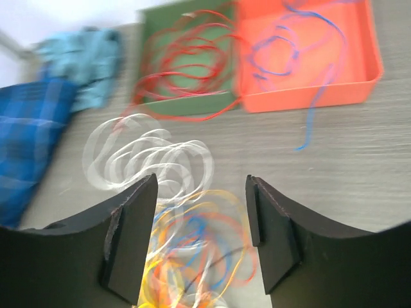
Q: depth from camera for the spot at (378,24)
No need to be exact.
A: 15in
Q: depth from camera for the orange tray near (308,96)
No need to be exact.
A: 14in
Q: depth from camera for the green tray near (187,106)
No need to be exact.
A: 16in
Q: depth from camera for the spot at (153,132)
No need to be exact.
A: 18in
